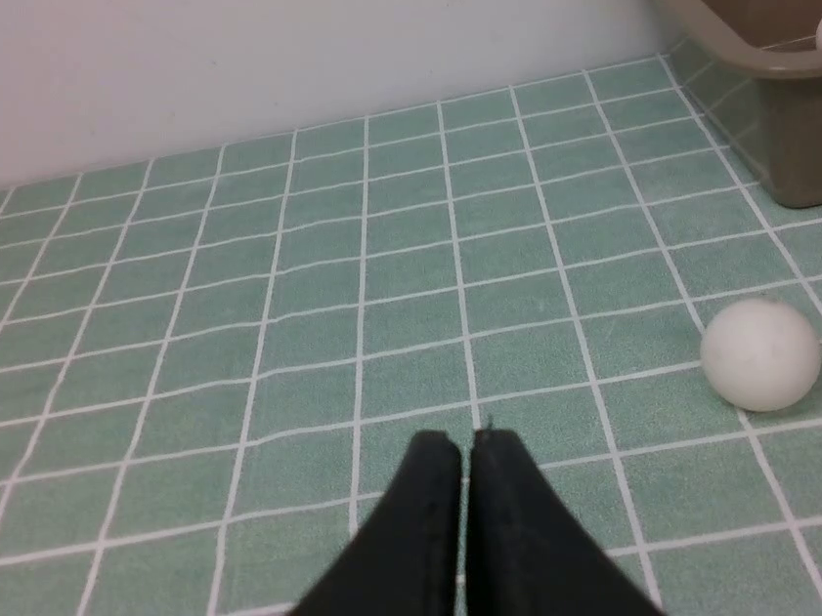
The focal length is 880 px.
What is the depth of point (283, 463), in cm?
33.7
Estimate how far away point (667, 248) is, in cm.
39.9
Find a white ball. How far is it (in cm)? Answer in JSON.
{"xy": [759, 341], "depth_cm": 30.4}
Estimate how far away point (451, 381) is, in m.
0.355
